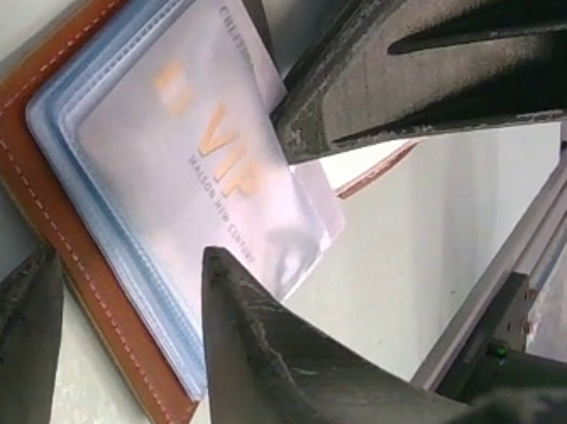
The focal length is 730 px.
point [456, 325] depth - 427 millimeters
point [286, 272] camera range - 205 millimeters
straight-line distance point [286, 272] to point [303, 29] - 66 millimeters
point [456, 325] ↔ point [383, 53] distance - 275 millimeters
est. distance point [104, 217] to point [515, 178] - 394 millimeters
